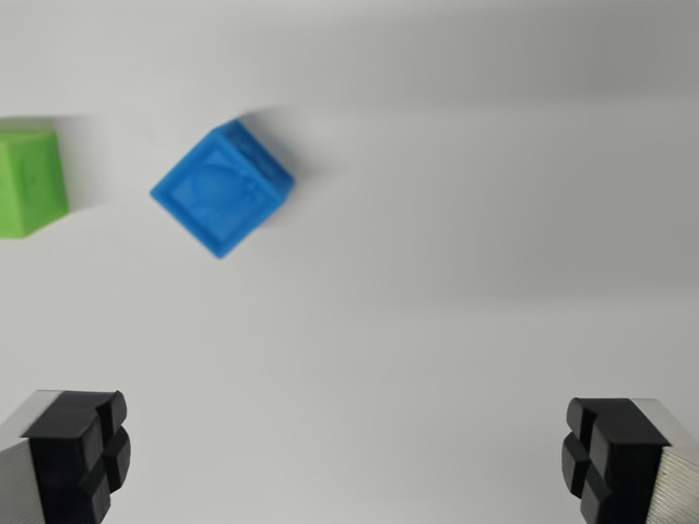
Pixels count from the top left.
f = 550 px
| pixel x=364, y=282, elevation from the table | 0.0 centimeters. |
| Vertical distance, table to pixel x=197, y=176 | 5.0 centimeters. |
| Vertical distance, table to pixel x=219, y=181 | 5.0 centimeters. |
